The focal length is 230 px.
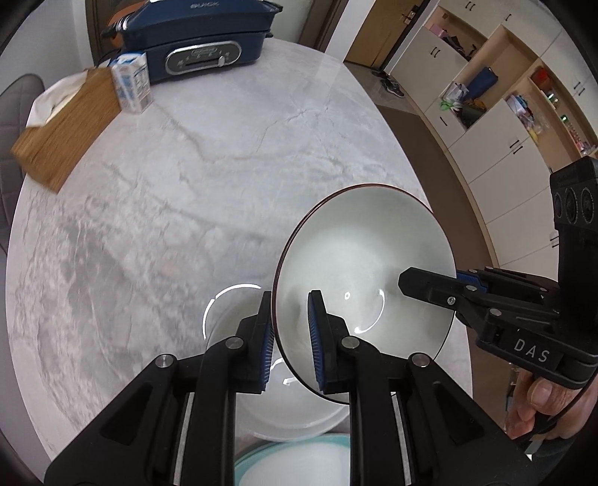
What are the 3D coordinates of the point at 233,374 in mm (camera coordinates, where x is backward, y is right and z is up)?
(-66, -19, -45)

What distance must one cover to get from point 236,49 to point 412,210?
0.45 meters

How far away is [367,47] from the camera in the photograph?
198.6 cm

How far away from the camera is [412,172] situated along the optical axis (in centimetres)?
41.4

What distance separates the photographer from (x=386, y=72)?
2.29 meters

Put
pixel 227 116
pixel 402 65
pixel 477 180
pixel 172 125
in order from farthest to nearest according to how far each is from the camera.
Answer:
pixel 402 65, pixel 477 180, pixel 227 116, pixel 172 125

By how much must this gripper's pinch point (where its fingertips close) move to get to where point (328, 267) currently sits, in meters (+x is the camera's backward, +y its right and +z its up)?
(-0.020, 0.025, 0.017)

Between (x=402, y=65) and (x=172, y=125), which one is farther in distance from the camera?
(x=402, y=65)

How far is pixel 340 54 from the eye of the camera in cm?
127.3

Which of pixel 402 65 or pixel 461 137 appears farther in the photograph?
pixel 402 65

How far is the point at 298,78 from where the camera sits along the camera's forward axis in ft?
1.43

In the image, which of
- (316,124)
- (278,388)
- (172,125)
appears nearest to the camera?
(278,388)

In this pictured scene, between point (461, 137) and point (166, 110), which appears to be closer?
point (166, 110)

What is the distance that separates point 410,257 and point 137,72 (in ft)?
1.42

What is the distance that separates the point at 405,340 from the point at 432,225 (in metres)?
0.09

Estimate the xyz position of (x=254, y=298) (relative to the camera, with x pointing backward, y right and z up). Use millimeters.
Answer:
(-251, -42, -66)

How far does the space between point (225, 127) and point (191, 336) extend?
30.4cm

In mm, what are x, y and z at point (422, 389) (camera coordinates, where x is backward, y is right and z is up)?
(-51, 40, -45)

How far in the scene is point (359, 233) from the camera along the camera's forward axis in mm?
151

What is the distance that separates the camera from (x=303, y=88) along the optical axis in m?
0.42

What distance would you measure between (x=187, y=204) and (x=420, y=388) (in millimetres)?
291

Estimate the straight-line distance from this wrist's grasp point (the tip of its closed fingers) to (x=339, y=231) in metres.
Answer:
0.05

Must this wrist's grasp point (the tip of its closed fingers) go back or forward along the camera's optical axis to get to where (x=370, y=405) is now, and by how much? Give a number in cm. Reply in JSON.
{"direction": "back", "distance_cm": 8.3}

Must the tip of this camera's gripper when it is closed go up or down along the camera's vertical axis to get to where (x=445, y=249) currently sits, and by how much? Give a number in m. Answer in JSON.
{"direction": "up", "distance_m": 0.028}

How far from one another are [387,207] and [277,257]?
164 mm

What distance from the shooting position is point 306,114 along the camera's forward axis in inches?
15.24

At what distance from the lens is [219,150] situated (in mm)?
310
